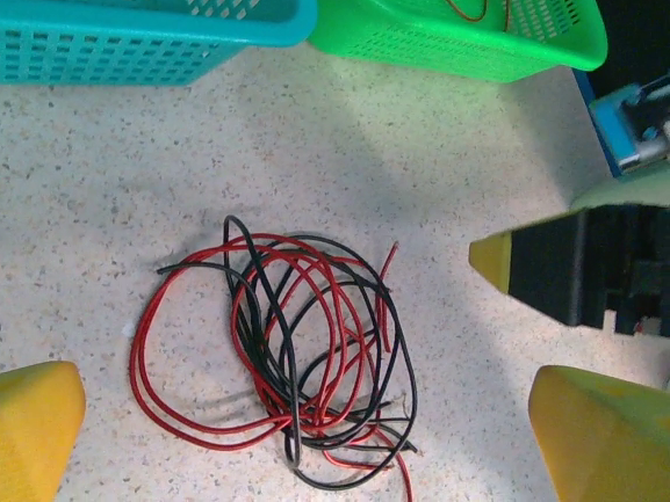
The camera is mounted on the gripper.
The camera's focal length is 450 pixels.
**In which direction and by how much should the end effector translate sideways to align with the basket at pixel <21, 14>? Report lengths in cm. Digits only. Count right as positive.**
-10.9

**In the wrist cam view, is the basket at pixel <21, 14> up or down from where the gripper points, and by how much? Report lengths in cm. Digits only. Use signs: + is down.**
-6.6

**What advance is still needed to bring the fingertips level with the basket at pixel <21, 14>? Report lengths in cm. Digits only.**
11.8

